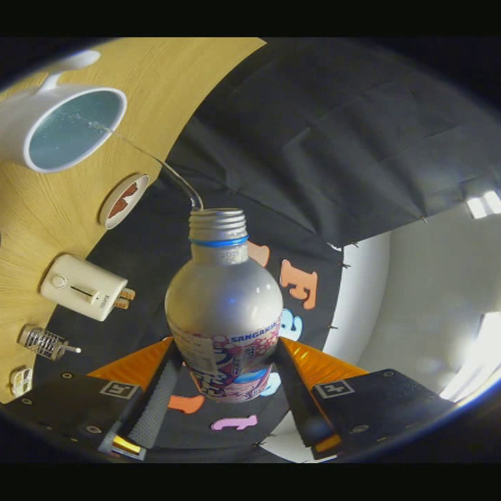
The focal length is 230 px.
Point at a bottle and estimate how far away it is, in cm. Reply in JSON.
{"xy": [223, 303], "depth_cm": 10.0}
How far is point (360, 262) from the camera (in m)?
1.409
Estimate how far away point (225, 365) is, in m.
0.110
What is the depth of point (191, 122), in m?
0.693
